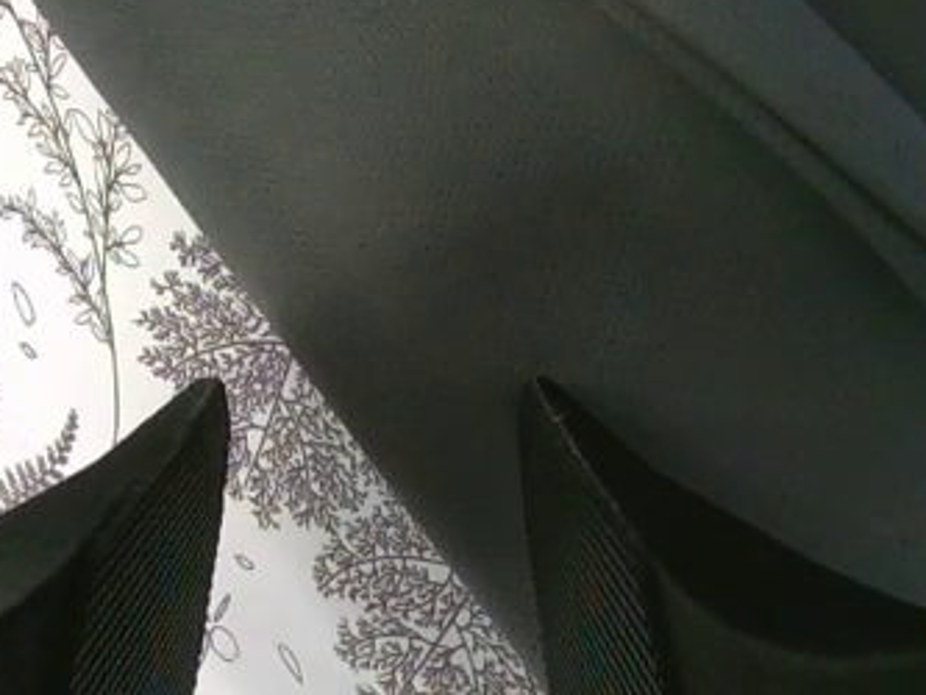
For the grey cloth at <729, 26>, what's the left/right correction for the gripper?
Right 0.04 metres
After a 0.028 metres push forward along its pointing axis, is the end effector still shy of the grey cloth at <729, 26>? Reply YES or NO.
NO
